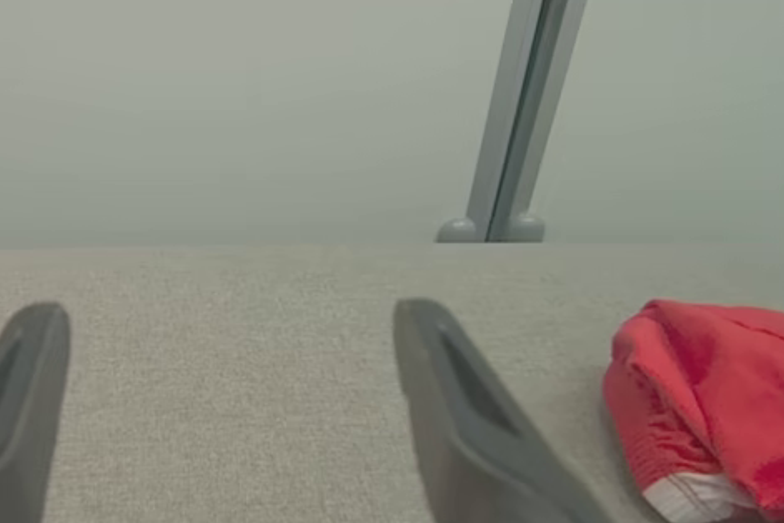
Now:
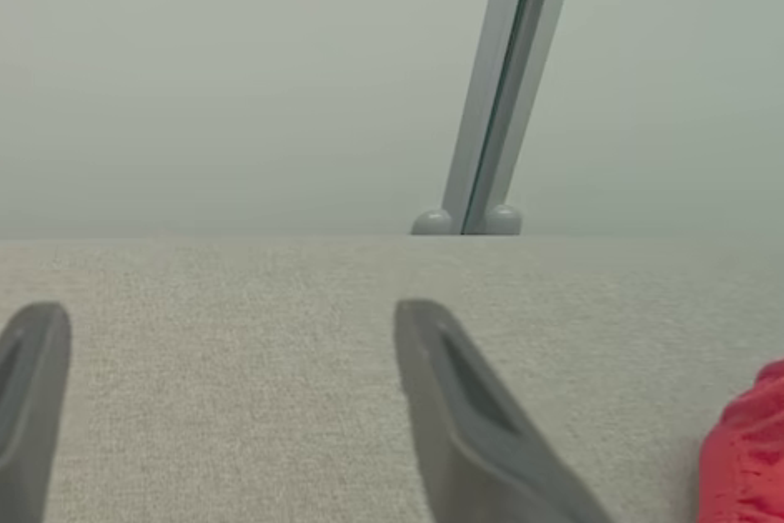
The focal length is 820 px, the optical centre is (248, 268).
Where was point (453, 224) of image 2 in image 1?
[477, 232]
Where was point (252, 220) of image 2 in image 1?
[281, 229]
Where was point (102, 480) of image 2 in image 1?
[149, 465]
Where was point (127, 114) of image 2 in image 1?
[162, 128]
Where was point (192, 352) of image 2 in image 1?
[229, 351]
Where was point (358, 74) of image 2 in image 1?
[383, 87]
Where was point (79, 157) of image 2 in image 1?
[116, 169]
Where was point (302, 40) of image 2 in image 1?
[329, 56]
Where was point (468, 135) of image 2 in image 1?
[491, 145]
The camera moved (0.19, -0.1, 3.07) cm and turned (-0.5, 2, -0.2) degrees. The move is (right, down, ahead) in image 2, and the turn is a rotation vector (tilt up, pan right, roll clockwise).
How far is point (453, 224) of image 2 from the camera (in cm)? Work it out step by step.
Same point in image 1: (477, 232)
Lens distortion: small
With the camera's turn undone = (477, 232) rotated by (0.5, -2, 0.2) degrees = (447, 226)
Shift in x = 447 - 453 = -6 px, too small to triangulate
Estimated depth ≈ 82.8 cm
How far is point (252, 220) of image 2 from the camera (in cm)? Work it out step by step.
Same point in image 1: (281, 229)
Lens distortion: small
With the camera's turn undone = (281, 229) rotated by (0.5, -2, 0.2) degrees = (253, 222)
Shift in y = 222 - 220 = 2 px, too small to triangulate
Estimated depth ≈ 77.9 cm
